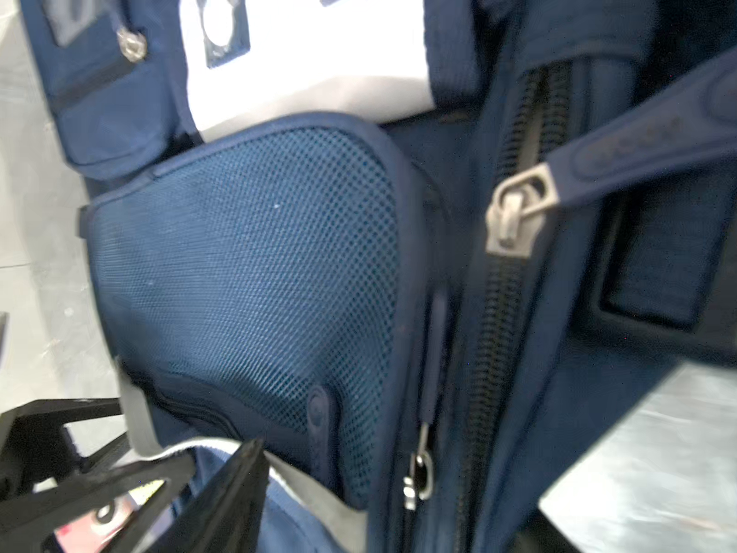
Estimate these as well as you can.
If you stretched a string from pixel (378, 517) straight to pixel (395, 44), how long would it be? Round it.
Around 12 cm.
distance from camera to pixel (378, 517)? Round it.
Around 8 cm.
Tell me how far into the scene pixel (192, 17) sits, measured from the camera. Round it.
Around 12 cm.
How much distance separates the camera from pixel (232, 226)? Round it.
Around 11 cm.
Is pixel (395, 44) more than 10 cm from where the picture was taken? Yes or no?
No.
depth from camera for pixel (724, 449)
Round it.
Around 10 cm.
